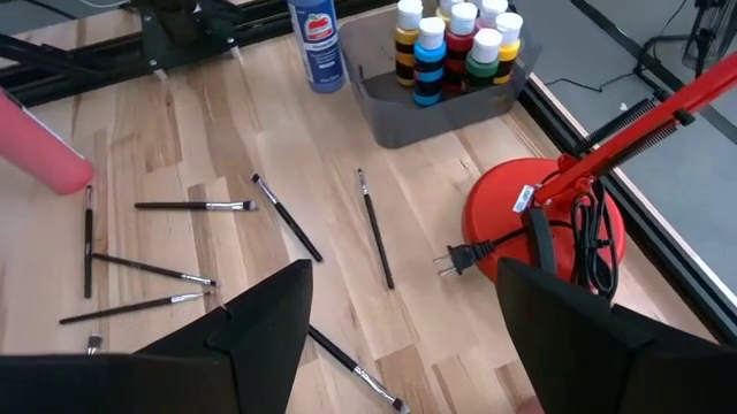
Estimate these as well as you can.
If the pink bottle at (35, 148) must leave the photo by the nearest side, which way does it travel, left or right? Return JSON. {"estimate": "left"}
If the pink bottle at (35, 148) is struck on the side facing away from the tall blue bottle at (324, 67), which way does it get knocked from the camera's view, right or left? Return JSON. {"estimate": "right"}
